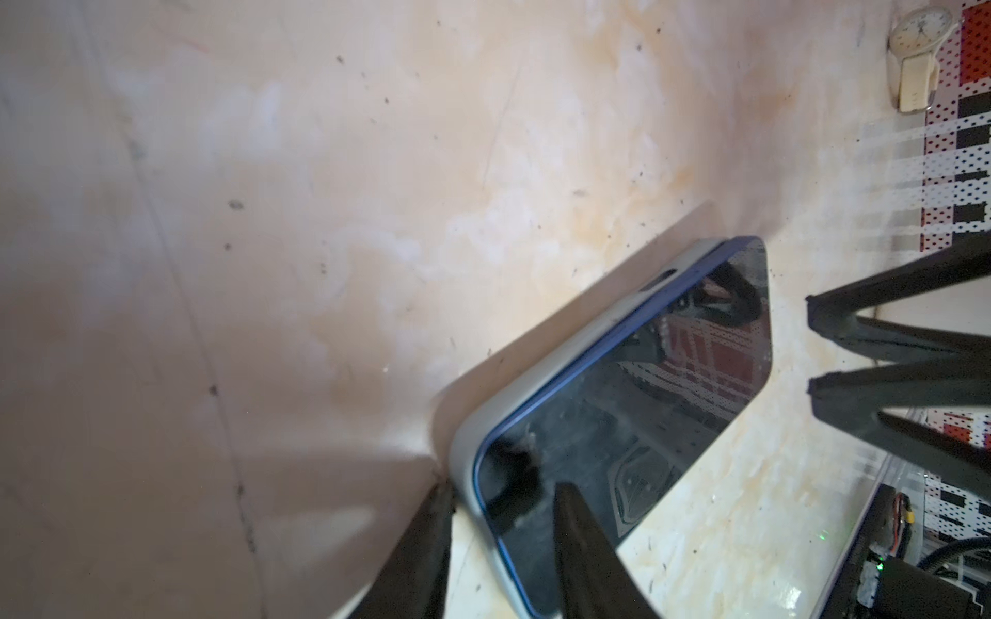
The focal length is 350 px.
> Move the end effector until it points at the grey phone case near column 563, row 359 — how far in each direction, sideways and vertical in cm?
1.9 centimeters right, then 2.7 centimeters up
> By how much should the gripper move forward to bring its tips level with the grey phone case near column 563, row 359 in cm?
~2.5 centimeters
